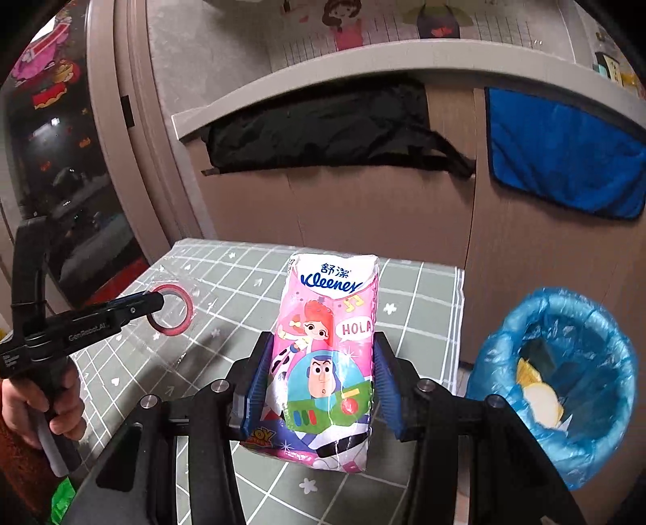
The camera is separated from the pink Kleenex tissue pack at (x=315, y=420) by 9 centimeters.
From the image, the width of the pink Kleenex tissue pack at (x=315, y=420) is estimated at 4 centimeters.
